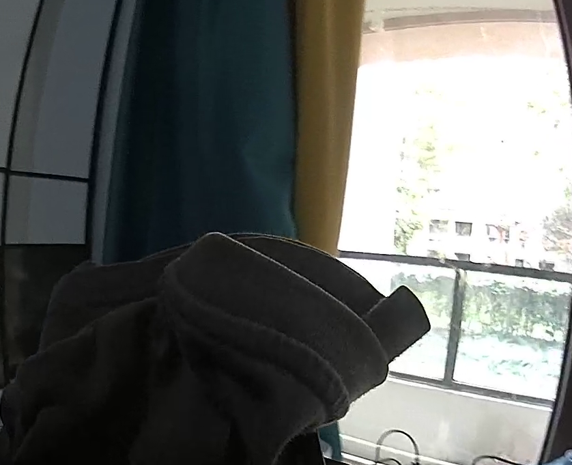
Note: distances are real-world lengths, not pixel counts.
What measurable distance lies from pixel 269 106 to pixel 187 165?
8.74 inches

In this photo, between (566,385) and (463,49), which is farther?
(463,49)

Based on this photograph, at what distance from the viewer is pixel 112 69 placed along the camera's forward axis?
0.741 m

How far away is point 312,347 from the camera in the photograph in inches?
3.68

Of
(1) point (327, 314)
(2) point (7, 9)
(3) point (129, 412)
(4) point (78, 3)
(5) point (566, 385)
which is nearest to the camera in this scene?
(1) point (327, 314)

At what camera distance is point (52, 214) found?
689mm

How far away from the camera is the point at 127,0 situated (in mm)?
758

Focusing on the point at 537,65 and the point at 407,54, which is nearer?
the point at 537,65

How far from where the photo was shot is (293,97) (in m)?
0.614

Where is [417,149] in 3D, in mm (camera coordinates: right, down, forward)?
(247, -163, 766)

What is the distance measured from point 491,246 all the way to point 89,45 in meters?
0.851

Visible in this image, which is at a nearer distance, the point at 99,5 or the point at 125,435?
the point at 125,435

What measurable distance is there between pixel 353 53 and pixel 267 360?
0.624 meters

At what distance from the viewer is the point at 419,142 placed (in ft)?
2.506

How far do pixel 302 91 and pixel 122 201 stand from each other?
0.388m

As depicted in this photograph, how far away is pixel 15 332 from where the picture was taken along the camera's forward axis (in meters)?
0.603

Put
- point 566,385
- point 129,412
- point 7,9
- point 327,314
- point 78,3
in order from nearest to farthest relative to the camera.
point 327,314, point 129,412, point 566,385, point 7,9, point 78,3

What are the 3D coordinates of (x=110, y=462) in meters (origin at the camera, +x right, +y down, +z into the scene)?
(-0.059, 0.075, 0.117)

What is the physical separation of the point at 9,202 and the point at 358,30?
63.7 centimetres

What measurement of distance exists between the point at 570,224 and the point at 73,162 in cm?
88.4

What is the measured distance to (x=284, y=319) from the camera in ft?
0.320

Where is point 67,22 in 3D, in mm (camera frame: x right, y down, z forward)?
(-413, -438, 679)

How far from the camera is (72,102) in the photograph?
71.4cm
